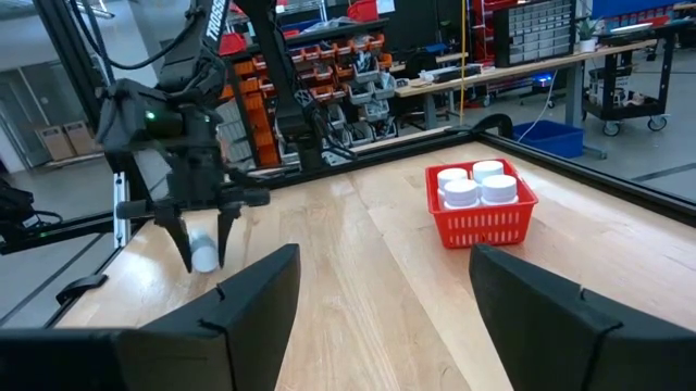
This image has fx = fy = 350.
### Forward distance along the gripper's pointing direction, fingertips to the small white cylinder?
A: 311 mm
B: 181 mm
A: 311 mm

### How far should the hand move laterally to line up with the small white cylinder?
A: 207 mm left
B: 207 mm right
A: 207 mm left

